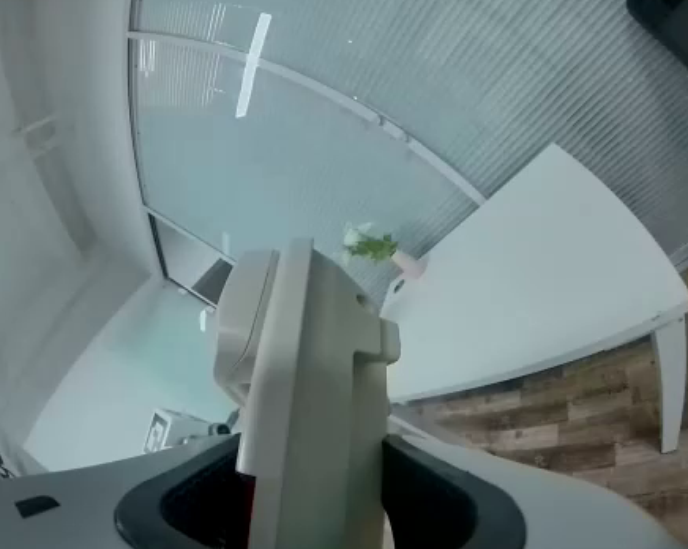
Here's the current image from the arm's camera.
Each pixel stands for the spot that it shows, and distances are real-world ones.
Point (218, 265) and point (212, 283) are 0.20 metres apart.
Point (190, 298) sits 1.90 metres from the camera.
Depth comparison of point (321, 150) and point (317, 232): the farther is point (317, 232).
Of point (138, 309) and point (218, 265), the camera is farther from point (218, 265).
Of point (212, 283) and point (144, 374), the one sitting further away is point (212, 283).
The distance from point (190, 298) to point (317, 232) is 1.58 metres.
